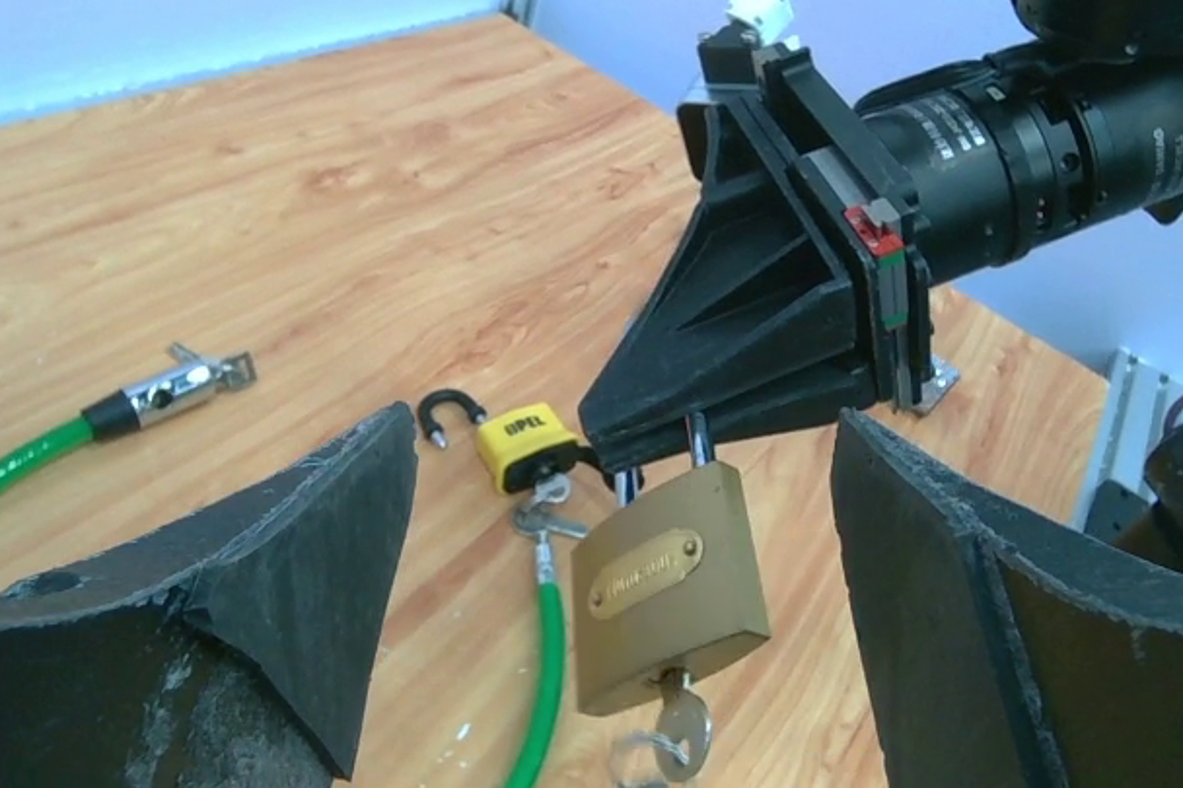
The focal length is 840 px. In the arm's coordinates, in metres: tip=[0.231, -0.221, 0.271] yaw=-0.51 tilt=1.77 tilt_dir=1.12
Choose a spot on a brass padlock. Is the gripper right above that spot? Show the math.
Brass padlock: at (668, 582)
Where the gripper would land: below the image
Offset right in the image: about 0.025 m
Offset up in the image: about 0.008 m
Image right, in the arm's axes = (cos(yaw), sin(yaw)) = (cos(-0.51), sin(-0.51)) = (0.873, -0.488)
Image up, in the arm's axes = (-sin(yaw), cos(yaw)) = (0.488, 0.873)
Move = offset right * image right + offset up * image up = 0.025 * (0.873, -0.488) + 0.008 * (0.488, 0.873) = (0.026, -0.005) m
New position = tip + move = (0.231, -0.221) + (0.026, -0.005) = (0.257, -0.226) m
Distance to move = sqrt(0.026^2 + (-0.005)^2) = 0.026 m
Lined up (within 0.02 m)? 0.026 >= 0.02, so no
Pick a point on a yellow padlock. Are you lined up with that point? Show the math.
Yellow padlock: at (522, 444)
Where the gripper would land: below the image
Offset right in the image: about 0.003 m
Offset up in the image: about 0.201 m
Image right, in the arm's axes = (cos(yaw), sin(yaw)) = (cos(-0.51), sin(-0.51)) = (0.873, -0.488)
Image up, in the arm's axes = (-sin(yaw), cos(yaw)) = (0.488, 0.873)
Move = offset right * image right + offset up * image up = 0.003 * (0.873, -0.488) + 0.201 * (0.488, 0.873) = (0.101, 0.174) m
New position = tip + move = (0.231, -0.221) + (0.101, 0.174) = (0.332, -0.047) m
Distance to move = sqrt(0.101^2 + 0.174^2) = 0.201 m
Lined up (within 0.02 m)? 0.201 >= 0.02, so no
